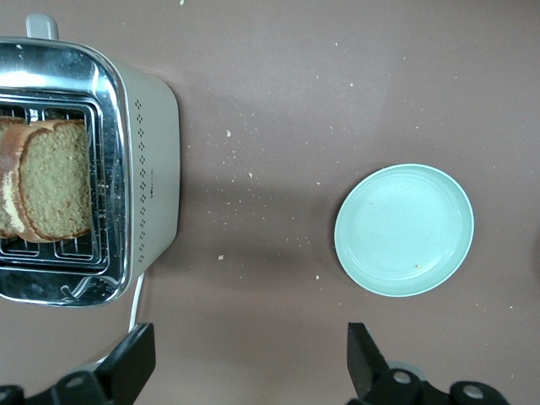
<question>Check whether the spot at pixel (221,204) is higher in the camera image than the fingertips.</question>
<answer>Yes.</answer>
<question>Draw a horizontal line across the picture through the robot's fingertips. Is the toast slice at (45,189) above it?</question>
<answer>Yes.</answer>
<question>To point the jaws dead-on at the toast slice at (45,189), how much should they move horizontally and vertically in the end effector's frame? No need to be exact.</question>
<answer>Left: 177 mm, then up: 67 mm.</answer>
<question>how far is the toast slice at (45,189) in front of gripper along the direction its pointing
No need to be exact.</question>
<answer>109 mm.</answer>
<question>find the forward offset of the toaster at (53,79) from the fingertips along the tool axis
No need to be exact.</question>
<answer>121 mm.</answer>
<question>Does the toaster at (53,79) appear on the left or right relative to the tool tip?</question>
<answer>Left.</answer>
